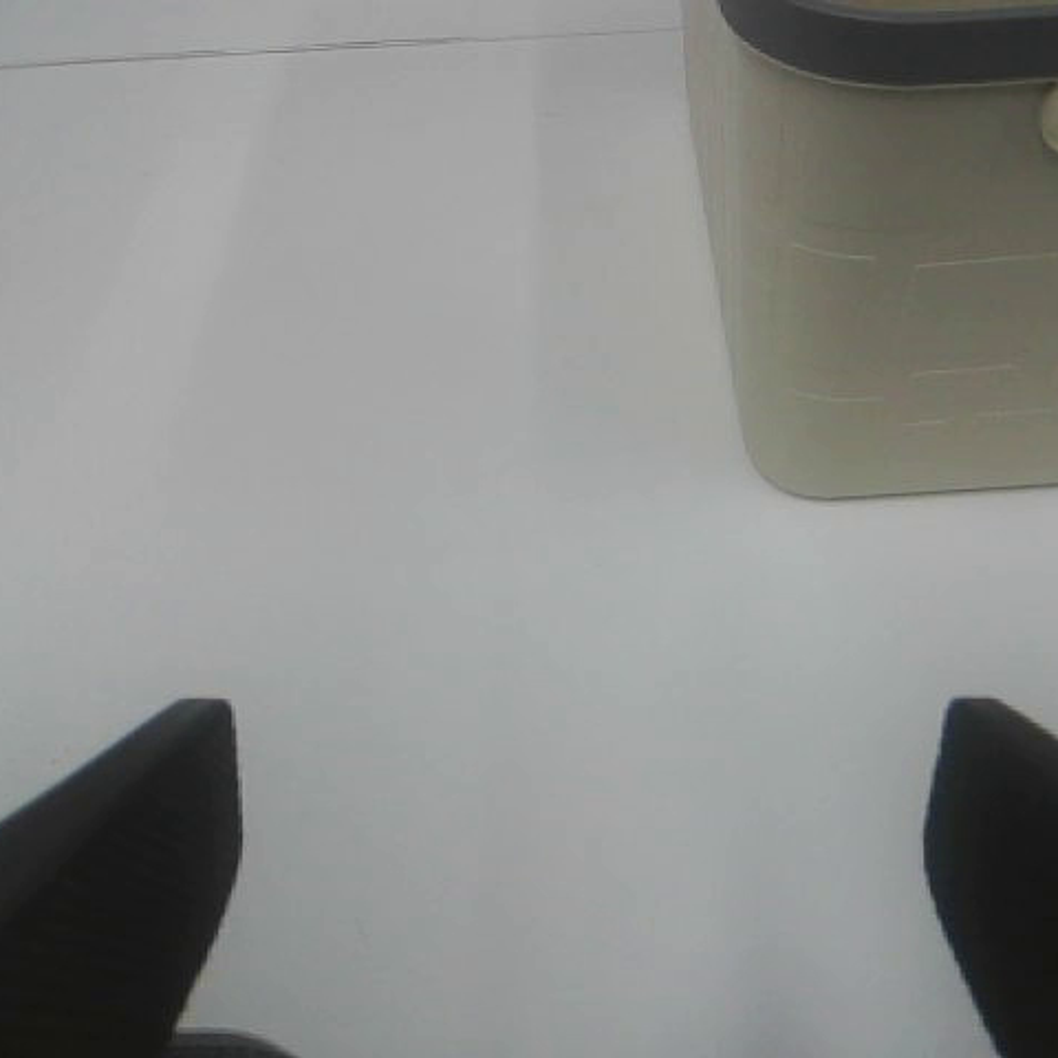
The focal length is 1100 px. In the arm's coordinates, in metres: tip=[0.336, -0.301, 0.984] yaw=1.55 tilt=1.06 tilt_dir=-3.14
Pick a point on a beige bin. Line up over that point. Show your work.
Beige bin: at (992, 265)
Spot straight below the gripper: below the picture
Offset right in the picture ≈ 0.121 m
Offset up in the picture ≈ 0.208 m
Picture right, in the arm's axes = (cos(yaw), sin(yaw)) = (cos(1.55), sin(1.55)) = (0.021, 1.000)
Picture up, in the arm's axes = (-sin(yaw), cos(yaw)) = (-1.000, 0.021)
Move = offset right * picture right + offset up * picture up = 0.121 * (0.021, 1.000) + 0.208 * (-1.000, 0.021) = (-0.205, 0.125) m
New position = tip + move = (0.336, -0.301) + (-0.205, 0.125) = (0.131, -0.176) m
Length of the move = sqrt((-0.205)^2 + 0.125^2) = 0.240 m
Lined up to begin with (within 0.02 m)? 0.240 >= 0.02, so no
